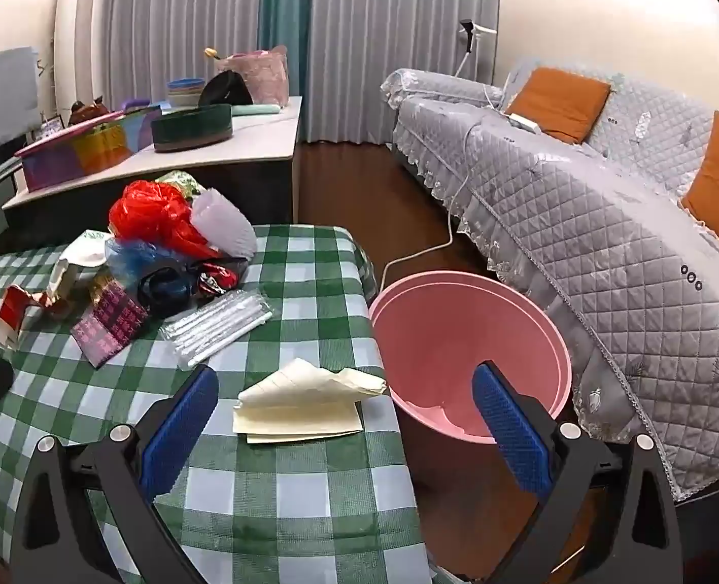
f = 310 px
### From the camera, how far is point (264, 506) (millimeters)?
159 millimeters.

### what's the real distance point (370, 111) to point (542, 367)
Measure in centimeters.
214.7 centimeters.

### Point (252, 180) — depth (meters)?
0.370 meters.

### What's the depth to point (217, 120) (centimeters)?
40.1 centimeters.

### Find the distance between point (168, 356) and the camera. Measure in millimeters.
243 millimeters.

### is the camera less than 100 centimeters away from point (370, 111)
No.

